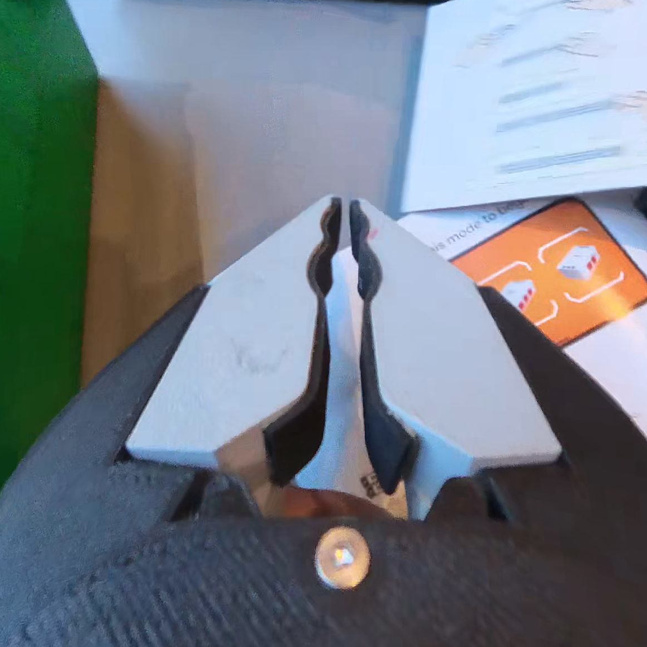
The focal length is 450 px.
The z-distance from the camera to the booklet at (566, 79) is 160 mm.
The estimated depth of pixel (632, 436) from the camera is 68 mm.
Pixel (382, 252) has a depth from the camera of 103 mm.
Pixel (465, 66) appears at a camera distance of 186 mm.
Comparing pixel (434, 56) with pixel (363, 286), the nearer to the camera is pixel (363, 286).
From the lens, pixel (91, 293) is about 182 mm away.
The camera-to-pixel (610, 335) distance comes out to 147 mm.
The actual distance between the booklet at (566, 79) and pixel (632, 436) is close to 155 mm.
